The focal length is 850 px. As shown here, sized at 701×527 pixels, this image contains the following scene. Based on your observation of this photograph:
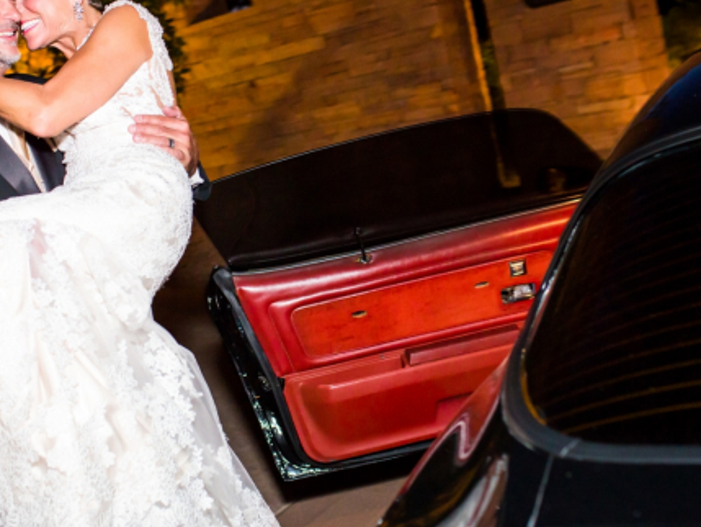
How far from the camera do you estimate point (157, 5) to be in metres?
8.02

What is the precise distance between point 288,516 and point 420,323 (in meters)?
1.09

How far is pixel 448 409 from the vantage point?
2.53 metres

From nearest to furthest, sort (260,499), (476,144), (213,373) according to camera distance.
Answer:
(260,499)
(476,144)
(213,373)

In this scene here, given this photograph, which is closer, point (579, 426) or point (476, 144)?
point (579, 426)

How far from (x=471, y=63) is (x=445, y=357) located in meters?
5.53

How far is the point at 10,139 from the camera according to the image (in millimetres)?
2633

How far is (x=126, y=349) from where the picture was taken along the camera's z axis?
82.7 inches

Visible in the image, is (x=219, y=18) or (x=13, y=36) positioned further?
(x=219, y=18)

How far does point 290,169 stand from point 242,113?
17.7 feet

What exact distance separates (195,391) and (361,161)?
1.28 m

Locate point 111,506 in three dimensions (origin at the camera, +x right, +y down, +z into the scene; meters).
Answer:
(-0.56, 0.57, 1.96)

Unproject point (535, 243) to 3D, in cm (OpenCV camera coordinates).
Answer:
(53, -6, 250)

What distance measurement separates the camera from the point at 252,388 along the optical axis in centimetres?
260

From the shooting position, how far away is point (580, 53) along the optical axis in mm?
6523

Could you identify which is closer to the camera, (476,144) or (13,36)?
(13,36)

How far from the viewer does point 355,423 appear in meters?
2.53

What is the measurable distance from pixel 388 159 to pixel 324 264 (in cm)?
79

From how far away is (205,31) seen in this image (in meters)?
8.40

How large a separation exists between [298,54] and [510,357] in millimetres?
6914

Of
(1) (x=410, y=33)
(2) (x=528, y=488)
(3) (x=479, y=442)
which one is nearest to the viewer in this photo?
(2) (x=528, y=488)

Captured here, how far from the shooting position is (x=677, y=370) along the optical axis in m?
1.15

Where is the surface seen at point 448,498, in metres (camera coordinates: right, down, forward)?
(0.14, 0.33, 1.23)
